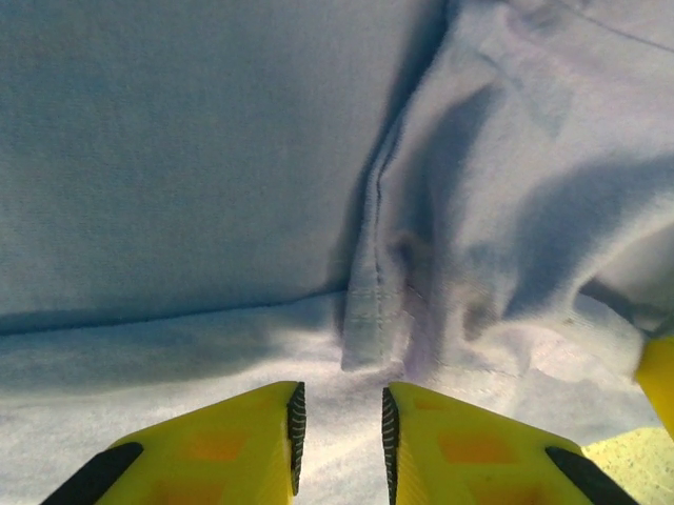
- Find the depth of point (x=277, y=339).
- Estimated at 0.106 meters.
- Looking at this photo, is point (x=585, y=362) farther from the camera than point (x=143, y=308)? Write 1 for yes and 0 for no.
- 1
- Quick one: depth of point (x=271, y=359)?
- About 0.108 meters.
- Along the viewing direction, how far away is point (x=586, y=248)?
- Close to 0.108 meters.
